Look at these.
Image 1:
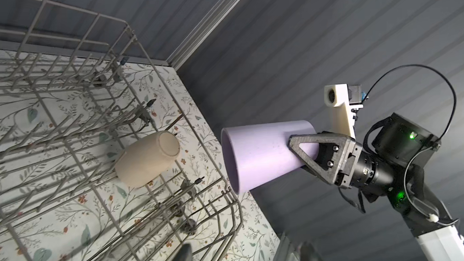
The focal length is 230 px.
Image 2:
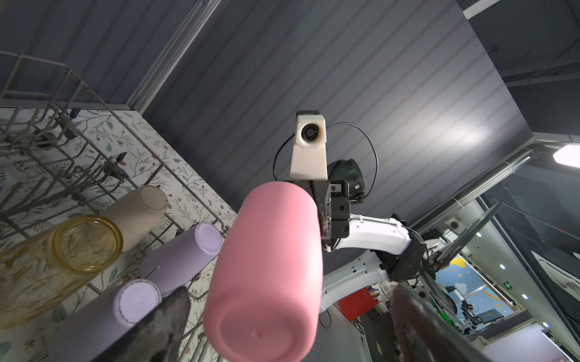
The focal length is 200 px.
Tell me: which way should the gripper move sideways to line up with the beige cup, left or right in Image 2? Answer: left
